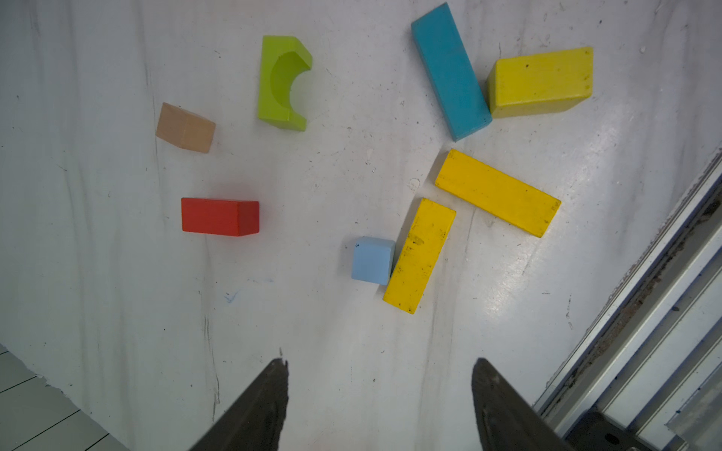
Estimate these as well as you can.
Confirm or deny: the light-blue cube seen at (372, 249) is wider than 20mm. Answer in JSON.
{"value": true}
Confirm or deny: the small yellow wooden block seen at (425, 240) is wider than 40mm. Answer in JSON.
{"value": false}
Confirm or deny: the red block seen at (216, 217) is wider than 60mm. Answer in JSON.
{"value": false}
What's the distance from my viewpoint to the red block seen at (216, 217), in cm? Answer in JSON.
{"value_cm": 22.2}
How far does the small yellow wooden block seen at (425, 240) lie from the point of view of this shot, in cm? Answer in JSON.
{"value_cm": 20.8}
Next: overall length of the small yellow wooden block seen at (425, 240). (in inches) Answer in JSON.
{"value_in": 3.5}
